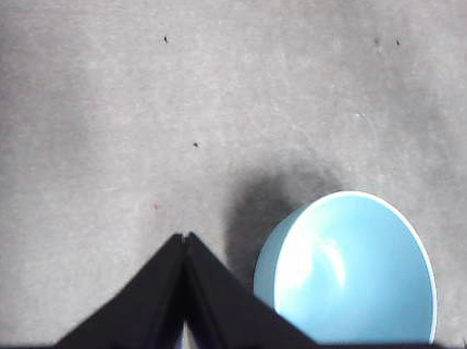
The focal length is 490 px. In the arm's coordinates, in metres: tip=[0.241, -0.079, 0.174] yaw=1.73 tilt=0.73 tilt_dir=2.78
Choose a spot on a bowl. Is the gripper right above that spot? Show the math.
Bowl: at (346, 269)
Spot straight below the gripper: (62, 276)
Error right in the picture ≈ 0.197 m
Error up in the picture ≈ 0.005 m
Picture right, in the arm's axes = (cos(yaw), sin(yaw)) = (cos(1.73), sin(1.73)) = (-0.159, 0.987)
Picture up, in the arm's axes = (-sin(yaw), cos(yaw)) = (-0.987, -0.159)
Move = error right · picture right + error up · picture up = 0.197 · (-0.159, 0.987) + 0.005 · (-0.987, -0.159) = (-0.036, 0.194) m
New position = tip + move = (0.241, -0.079) + (-0.036, 0.194) = (0.205, 0.115) m
Distance to move = √((-0.036)² + 0.194²) = 0.197 m
Lined up (within 0.02 m)? 0.197 ≥ 0.02, so no
